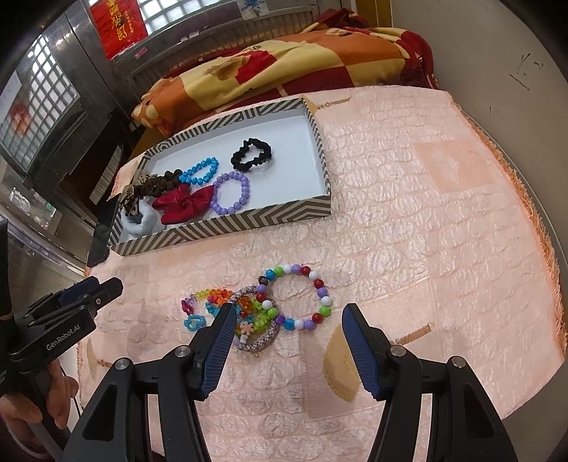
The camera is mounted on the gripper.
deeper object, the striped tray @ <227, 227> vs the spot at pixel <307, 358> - The striped tray @ <227, 227>
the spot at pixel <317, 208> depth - 21.9 centimetres
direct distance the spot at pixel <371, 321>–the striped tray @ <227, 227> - 17.7 centimetres
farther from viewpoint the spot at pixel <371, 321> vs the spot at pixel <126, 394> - The spot at pixel <371, 321>
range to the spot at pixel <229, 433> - 15.4 centimetres
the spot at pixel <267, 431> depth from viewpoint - 15.2 centimetres
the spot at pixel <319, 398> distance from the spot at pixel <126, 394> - 16.1 centimetres
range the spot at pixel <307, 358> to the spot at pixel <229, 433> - 11.4 centimetres
